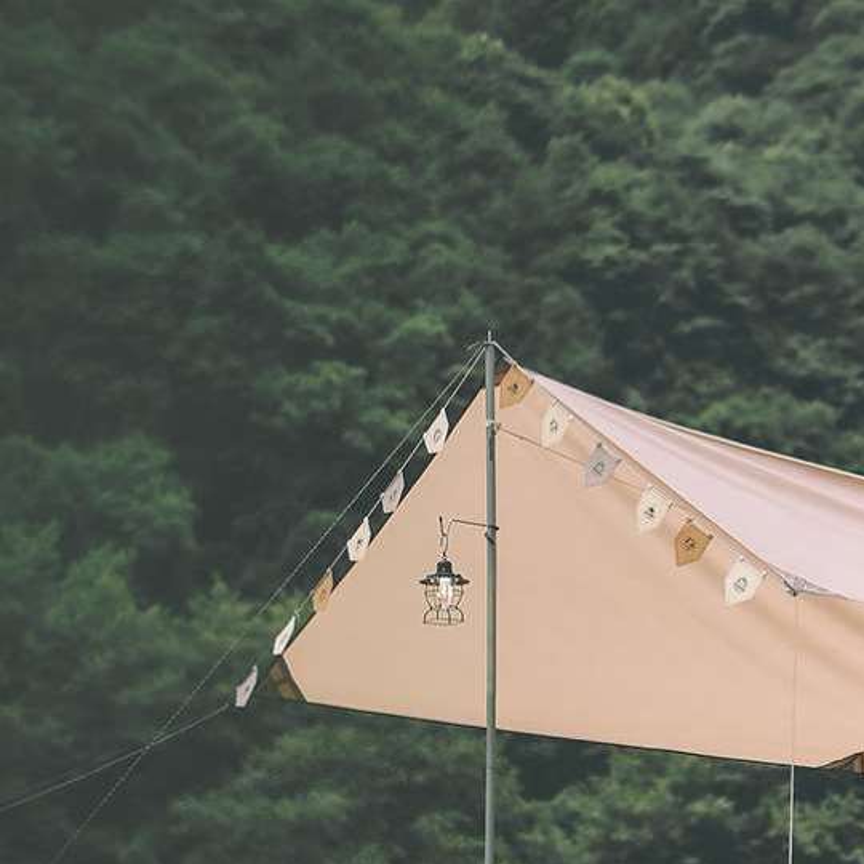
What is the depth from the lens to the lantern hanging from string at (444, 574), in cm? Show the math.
Edges: (445, 519), (430, 625)
True size parallel to the image plane: about 30.7 cm
Size in the image = sqrt((445 - 430)^2 + (625 - 519)^2) = 107 px
Focal length: about 4210 px
Distance from the camera = focal length * true size / size in the image = 4210 * 30.7 / 107 = 1207.9 cm
